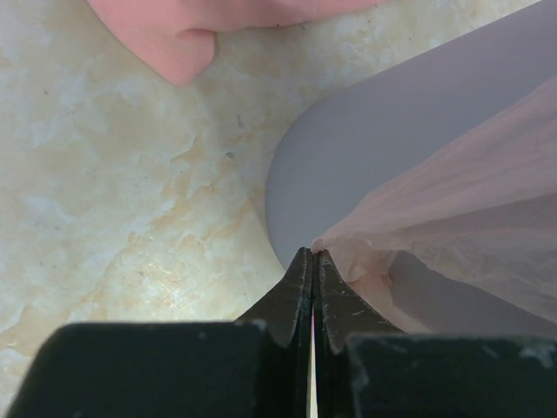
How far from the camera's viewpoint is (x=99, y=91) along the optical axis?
243mm

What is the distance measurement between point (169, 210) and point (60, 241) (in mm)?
67

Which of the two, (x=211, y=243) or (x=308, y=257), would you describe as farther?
(x=211, y=243)

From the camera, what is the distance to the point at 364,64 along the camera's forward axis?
12.54 inches

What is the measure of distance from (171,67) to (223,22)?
0.045m

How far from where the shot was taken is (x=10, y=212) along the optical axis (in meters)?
0.232

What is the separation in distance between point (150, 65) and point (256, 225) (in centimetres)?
13.1

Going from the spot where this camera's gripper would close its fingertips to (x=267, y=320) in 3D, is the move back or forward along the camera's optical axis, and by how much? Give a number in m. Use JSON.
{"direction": "back", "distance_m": 0.065}

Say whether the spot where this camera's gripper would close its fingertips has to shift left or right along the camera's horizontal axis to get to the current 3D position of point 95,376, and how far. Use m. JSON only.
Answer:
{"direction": "left", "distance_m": 0.030}

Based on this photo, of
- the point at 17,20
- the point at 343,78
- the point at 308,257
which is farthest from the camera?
the point at 343,78

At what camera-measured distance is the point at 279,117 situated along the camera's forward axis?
0.293 m

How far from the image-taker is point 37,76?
0.229 metres

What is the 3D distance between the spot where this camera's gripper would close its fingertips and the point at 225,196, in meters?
0.147

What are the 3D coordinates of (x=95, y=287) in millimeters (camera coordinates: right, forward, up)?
(-118, 254, -51)

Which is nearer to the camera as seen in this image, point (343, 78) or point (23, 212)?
point (23, 212)

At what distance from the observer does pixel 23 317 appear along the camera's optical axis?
24.0cm

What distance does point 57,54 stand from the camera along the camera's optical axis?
232 millimetres

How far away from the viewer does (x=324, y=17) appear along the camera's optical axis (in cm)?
29.8

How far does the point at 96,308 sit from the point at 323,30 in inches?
10.36

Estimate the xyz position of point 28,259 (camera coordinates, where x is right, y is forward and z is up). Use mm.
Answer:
(-149, 238, -31)

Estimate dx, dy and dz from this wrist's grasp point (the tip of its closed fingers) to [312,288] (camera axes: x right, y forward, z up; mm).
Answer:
(-4, -39, -4)

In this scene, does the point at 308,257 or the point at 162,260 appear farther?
the point at 162,260

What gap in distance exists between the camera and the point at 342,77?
1.021ft

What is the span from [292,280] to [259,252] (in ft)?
0.615

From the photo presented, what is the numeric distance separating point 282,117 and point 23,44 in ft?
0.539

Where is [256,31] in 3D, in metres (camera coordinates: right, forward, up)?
(-0.016, 0.278, 0.130)

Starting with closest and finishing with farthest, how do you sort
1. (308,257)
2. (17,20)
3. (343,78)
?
(308,257) → (17,20) → (343,78)
